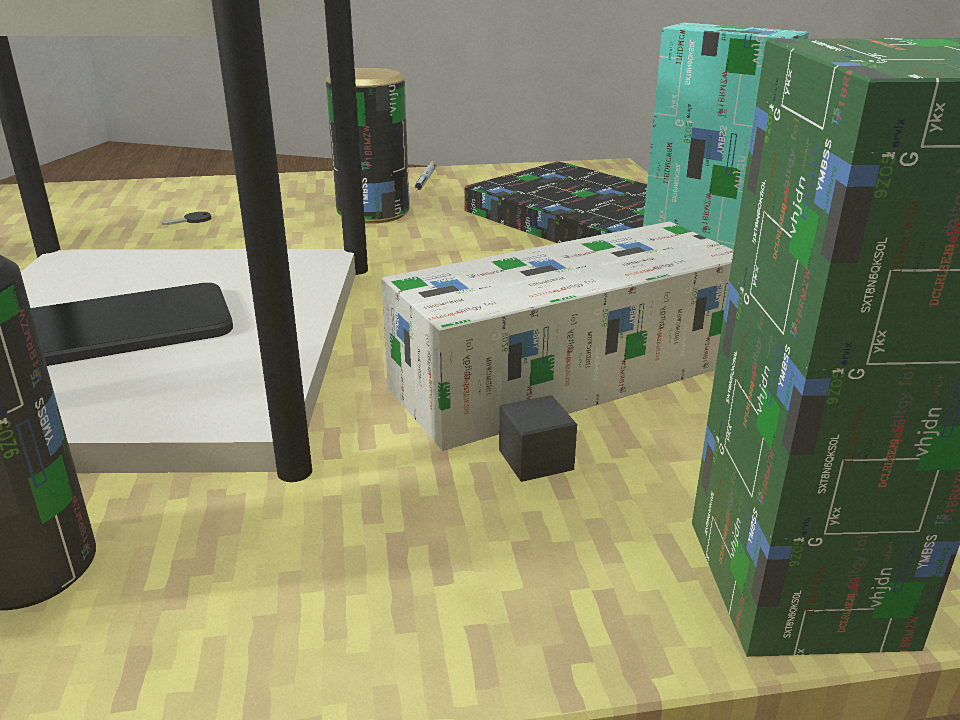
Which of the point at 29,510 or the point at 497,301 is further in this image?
the point at 497,301

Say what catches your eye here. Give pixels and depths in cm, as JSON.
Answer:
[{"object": "key", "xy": [190, 218], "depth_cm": 73.9}]

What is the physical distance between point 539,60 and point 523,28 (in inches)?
5.20

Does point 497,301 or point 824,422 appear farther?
point 497,301

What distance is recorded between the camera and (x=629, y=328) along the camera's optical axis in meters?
0.452

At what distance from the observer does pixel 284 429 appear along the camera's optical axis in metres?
0.389

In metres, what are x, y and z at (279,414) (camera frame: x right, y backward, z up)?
(-0.092, -0.385, -0.025)

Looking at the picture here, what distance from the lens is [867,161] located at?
22.2 cm

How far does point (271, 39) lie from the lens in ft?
11.475

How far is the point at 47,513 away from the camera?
1.045 ft

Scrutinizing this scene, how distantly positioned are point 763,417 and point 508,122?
3252 millimetres

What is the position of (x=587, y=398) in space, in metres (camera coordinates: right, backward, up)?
(0.059, -0.459, -0.021)

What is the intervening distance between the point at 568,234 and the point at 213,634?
452mm

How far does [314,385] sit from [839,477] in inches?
11.21

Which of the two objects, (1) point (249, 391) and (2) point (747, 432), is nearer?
(2) point (747, 432)

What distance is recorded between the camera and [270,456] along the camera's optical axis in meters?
0.406

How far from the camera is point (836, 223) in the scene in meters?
0.231

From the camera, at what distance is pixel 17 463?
30.3cm
